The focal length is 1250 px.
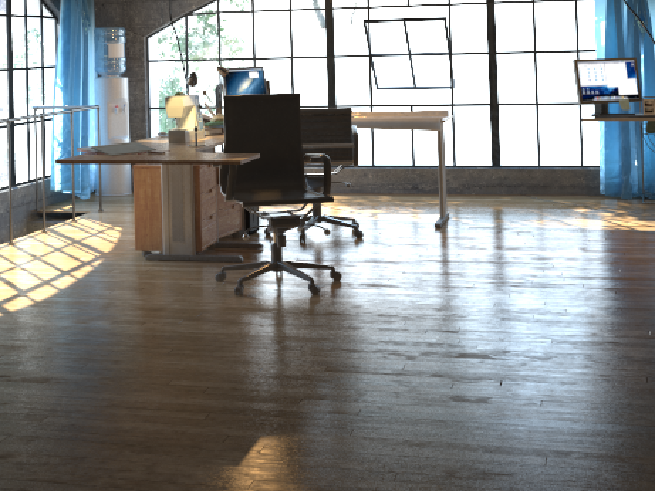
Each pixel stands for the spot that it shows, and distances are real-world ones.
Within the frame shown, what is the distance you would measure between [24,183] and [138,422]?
5.89 meters

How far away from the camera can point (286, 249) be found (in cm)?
803

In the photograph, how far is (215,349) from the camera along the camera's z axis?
18.0 ft

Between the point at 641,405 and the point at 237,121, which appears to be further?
the point at 237,121

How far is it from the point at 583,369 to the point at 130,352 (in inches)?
72.2

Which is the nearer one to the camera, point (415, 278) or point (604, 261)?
point (415, 278)

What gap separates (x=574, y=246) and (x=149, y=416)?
4.13 metres

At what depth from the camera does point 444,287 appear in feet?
22.3

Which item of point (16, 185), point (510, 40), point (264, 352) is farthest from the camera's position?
point (510, 40)

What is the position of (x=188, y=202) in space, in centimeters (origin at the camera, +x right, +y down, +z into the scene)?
(-83, -25, 757)

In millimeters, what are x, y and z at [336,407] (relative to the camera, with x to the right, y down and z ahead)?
(22, 561, 4646)

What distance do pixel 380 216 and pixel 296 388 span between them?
15.2 ft

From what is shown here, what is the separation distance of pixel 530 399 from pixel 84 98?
256 inches

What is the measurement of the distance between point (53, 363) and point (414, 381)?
57.8 inches

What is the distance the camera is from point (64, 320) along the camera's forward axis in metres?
6.06

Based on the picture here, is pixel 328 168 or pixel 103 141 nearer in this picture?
pixel 328 168

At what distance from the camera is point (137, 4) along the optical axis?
10952mm

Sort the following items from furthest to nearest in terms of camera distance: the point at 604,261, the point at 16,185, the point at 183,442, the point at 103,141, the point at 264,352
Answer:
1. the point at 103,141
2. the point at 16,185
3. the point at 604,261
4. the point at 264,352
5. the point at 183,442

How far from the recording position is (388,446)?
13.9ft

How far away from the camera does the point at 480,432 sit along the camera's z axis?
4.38 metres

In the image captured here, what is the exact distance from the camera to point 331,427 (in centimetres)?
442

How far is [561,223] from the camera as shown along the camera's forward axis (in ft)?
29.4

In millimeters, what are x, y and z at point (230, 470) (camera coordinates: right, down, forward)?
(-300, 671, 3995)
